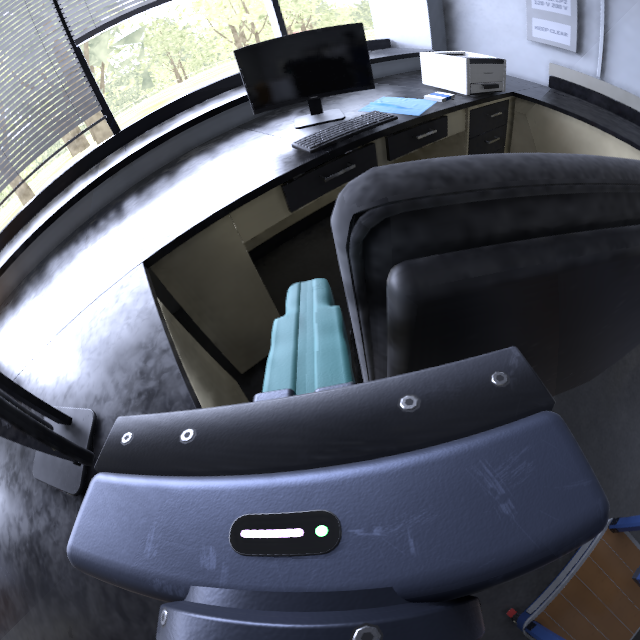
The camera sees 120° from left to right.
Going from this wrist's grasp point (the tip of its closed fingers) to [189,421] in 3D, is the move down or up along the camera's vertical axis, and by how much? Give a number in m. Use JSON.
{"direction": "down", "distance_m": 0.036}

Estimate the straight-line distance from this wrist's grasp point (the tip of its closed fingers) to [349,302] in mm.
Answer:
20

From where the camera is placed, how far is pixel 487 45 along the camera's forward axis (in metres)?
1.474

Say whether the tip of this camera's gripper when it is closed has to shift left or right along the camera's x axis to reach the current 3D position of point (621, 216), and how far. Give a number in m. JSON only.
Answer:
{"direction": "right", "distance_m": 0.162}

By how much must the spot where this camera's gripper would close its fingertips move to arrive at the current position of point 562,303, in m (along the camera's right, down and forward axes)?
(0.123, 0.003, -0.036)

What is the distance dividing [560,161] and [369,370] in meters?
0.188

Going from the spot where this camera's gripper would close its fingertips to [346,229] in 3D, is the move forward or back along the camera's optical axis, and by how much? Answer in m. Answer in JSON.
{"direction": "back", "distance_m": 0.041}

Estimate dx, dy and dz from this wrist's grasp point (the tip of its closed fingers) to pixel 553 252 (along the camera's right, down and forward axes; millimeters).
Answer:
(94, -15, -61)

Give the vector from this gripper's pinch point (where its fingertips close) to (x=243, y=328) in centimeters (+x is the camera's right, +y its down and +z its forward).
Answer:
(-31.4, 4.7, 108.6)

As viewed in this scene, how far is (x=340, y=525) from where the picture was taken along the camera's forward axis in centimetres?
4.0

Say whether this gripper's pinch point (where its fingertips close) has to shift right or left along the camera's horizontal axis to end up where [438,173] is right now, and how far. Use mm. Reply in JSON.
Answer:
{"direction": "right", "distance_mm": 48}

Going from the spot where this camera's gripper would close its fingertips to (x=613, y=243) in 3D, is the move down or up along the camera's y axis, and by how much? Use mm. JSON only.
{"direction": "up", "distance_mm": 23}

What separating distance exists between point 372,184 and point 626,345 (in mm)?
392

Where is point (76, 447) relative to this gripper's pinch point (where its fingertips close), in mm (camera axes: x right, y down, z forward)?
(-321, 181, 137)

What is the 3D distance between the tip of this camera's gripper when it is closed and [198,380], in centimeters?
69.8

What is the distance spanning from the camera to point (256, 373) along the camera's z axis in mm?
1514

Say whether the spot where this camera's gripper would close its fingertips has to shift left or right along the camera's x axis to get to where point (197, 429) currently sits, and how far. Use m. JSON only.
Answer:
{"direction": "left", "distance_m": 0.025}

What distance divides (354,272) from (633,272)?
0.514 ft

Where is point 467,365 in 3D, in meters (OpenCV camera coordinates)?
(0.033, 0.010, 0.062)

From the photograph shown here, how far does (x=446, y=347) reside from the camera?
0.137m
